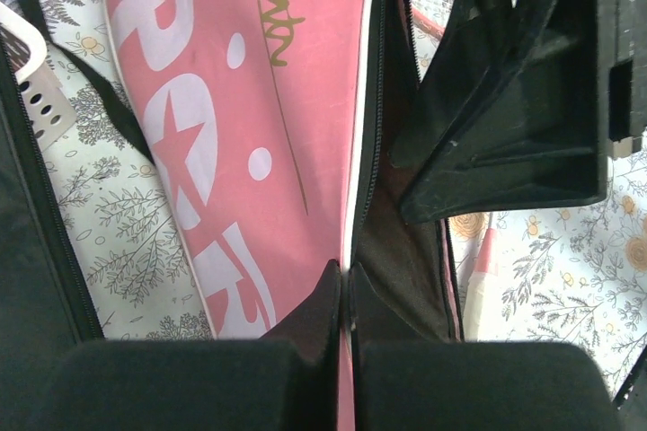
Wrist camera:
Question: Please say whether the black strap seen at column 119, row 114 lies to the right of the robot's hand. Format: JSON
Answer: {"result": false}

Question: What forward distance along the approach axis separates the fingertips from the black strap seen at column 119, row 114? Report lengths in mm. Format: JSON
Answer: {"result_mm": 176}

